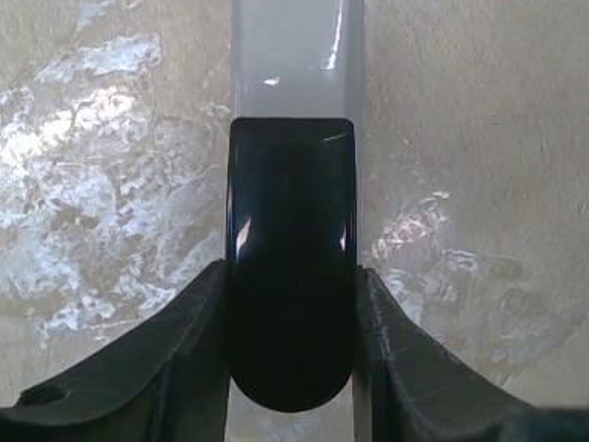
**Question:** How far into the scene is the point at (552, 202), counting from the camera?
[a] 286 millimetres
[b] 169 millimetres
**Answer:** [b]

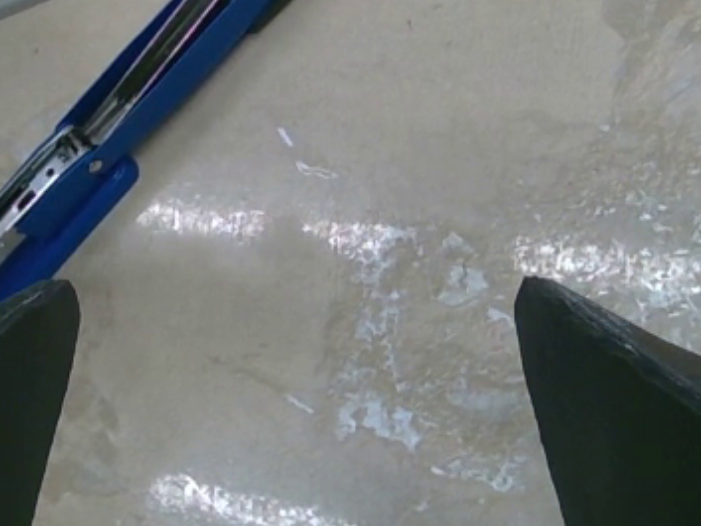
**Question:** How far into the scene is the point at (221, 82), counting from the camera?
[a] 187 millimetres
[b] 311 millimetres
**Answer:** [b]

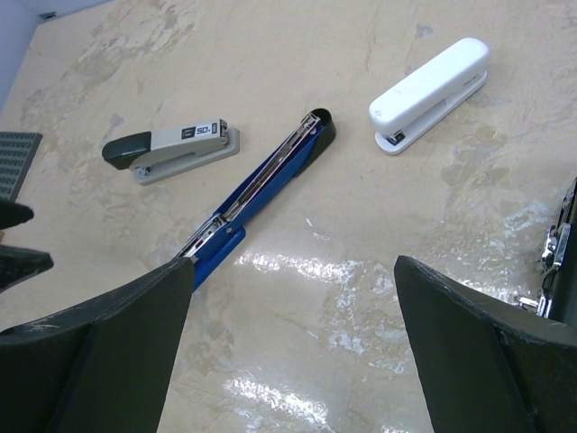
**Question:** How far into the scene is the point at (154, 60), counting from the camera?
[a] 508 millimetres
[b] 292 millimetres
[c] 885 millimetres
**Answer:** [a]

